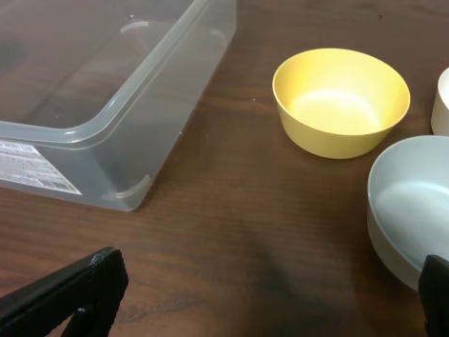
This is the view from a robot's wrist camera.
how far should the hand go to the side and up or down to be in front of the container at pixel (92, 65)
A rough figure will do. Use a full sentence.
To aim the arm at the container at pixel (92, 65), jog it 0.21 m to the left and 0.03 m up.
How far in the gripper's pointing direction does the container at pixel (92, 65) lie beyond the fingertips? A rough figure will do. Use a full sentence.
The along-axis distance from the fingertips to the container at pixel (92, 65) works out to 0.31 m.
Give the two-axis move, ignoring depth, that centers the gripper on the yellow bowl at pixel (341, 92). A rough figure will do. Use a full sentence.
In the wrist camera view, aligning the jaws with the yellow bowl at pixel (341, 92) takes a move of 0.08 m to the right and 0.00 m up.
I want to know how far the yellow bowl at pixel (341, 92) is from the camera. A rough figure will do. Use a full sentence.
The camera is separated from the yellow bowl at pixel (341, 92) by 0.33 m.
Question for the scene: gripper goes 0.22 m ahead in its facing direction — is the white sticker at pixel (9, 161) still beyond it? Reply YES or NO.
NO
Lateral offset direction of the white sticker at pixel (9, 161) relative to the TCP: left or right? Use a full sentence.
Measured against the claw, the white sticker at pixel (9, 161) lies left.
